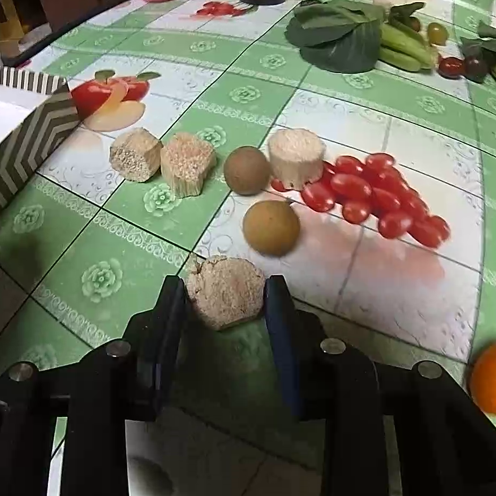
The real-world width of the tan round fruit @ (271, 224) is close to 1 in.
